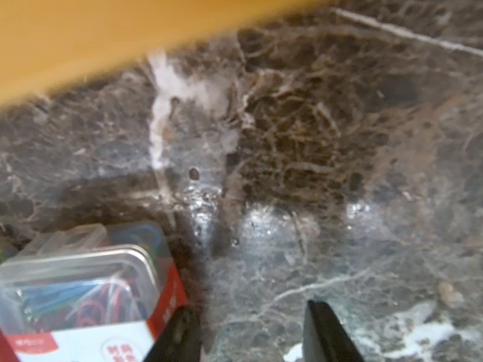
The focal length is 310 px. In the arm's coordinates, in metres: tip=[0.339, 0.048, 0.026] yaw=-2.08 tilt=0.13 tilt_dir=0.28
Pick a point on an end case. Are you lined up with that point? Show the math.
End case: pixel (76, 299)
Spot straight below the gripper: (258, 277)
Gap right in the image ≈ -0.052 m
Gap up in the image ≈ 0.007 m (measured parallel to the ground, though from here the point appears below the landing spot)
Image right, in the arm's axes = (cos(yaw), sin(yaw)) = (cos(-2.08), sin(-2.08)) = (-0.487, -0.873)
Image up, in the arm's axes = (-sin(yaw), cos(yaw)) = (0.873, -0.487)
Move = gap right · image right + gap up · image up = -0.052 · (-0.487, -0.873) + 0.007 · (0.873, -0.487) = (0.031, 0.042) m
New position = tip + move = (0.339, 0.048) + (0.031, 0.042) = (0.370, 0.090) m
Distance to move = √(0.031² + 0.042²) = 0.052 m
Lined up (within 0.02 m)? 0.052 ≥ 0.02, so no
